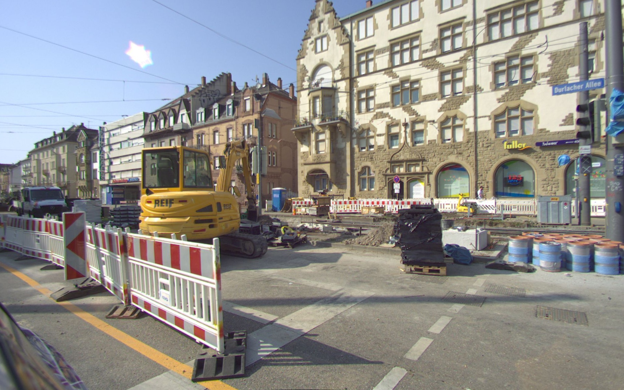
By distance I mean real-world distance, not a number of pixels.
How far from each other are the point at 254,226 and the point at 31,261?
5.76 metres

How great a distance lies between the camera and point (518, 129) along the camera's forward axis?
23.7m

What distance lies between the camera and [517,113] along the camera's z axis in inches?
928

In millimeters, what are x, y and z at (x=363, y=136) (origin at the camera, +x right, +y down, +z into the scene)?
(5414, -5333, 31279)

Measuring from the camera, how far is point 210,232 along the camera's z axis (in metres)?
6.57

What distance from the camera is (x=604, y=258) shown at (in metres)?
5.61

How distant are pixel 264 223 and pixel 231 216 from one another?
14.3ft

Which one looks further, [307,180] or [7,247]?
[307,180]

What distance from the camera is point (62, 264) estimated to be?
21.9 feet

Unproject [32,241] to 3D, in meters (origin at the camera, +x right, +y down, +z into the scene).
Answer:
(-6.58, 1.11, 7.78)

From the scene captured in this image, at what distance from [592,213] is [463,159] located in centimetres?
880

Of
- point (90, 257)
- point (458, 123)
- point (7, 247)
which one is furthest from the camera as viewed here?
point (458, 123)

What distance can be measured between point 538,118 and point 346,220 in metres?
15.9

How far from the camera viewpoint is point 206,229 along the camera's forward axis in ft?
21.4

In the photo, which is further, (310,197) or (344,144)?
(310,197)

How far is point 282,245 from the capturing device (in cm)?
951

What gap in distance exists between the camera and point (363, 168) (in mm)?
31103

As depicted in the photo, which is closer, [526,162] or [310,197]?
[526,162]

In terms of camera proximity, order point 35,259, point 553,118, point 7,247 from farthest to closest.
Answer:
point 553,118 → point 7,247 → point 35,259

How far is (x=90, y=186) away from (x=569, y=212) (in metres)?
82.8

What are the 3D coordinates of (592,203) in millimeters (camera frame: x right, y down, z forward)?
(16668, 553, 18919)

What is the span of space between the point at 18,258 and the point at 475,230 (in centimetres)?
1161

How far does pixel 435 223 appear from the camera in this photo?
16.4m
